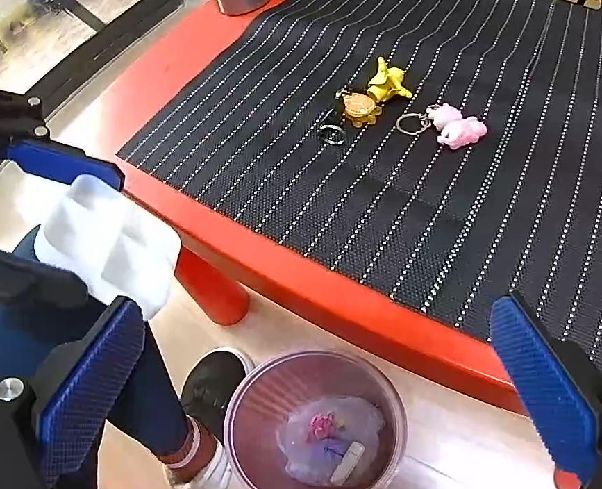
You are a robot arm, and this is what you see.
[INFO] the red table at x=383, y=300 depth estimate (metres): 0.242
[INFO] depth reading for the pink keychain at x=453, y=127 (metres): 0.280
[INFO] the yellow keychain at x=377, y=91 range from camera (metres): 0.312
